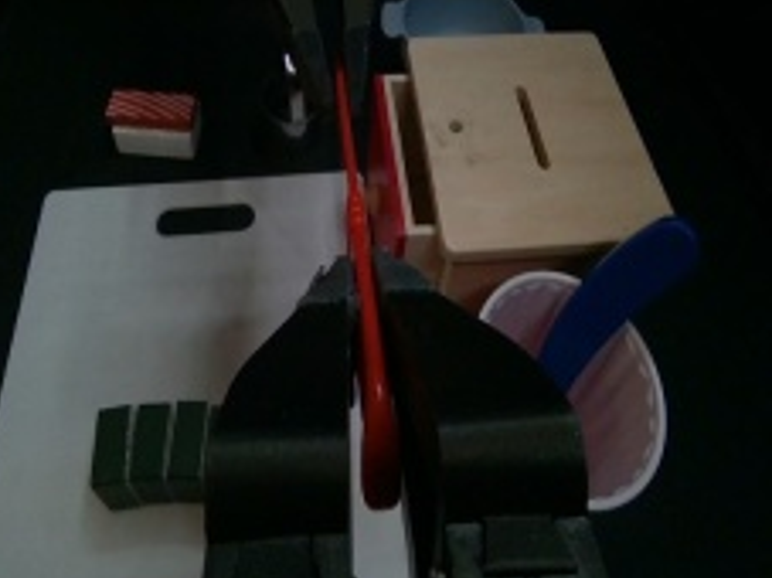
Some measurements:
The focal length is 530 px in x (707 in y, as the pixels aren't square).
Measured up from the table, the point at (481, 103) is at 4 inches.
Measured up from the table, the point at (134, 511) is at 0 inches.
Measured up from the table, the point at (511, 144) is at 4 inches.
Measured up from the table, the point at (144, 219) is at 0 inches.
